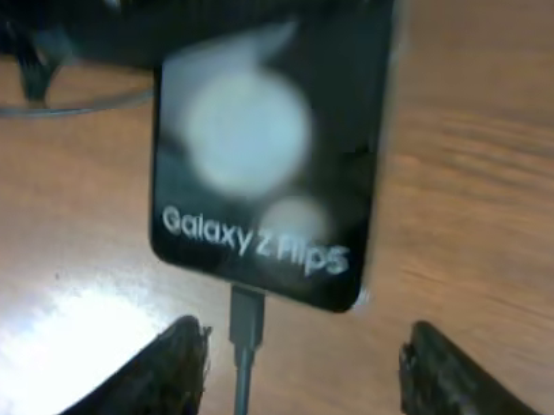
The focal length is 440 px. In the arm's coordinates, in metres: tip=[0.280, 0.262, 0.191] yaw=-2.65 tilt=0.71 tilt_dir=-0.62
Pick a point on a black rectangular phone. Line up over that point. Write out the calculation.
Black rectangular phone: at (271, 109)
Where the gripper would land: (421, 291)
Error right in the image ≈ -0.012 m
Error up in the image ≈ 0.055 m
Image right, in the arm's axes = (cos(yaw), sin(yaw)) = (cos(-2.65), sin(-2.65)) = (-0.882, -0.472)
Image up, in the arm's axes = (-sin(yaw), cos(yaw)) = (0.472, -0.882)
Move = error right × image right + error up × image up = -0.012 × (-0.882, -0.472) + 0.055 × (0.472, -0.882) = (0.037, -0.043) m
Goal = tip + move = (0.280, 0.262) + (0.037, -0.043) = (0.317, 0.219) m
Distance to move = √(0.037² + (-0.043)²) = 0.057 m
Lined up before the move (within 0.02 m)? 0.057 ≥ 0.02, so no
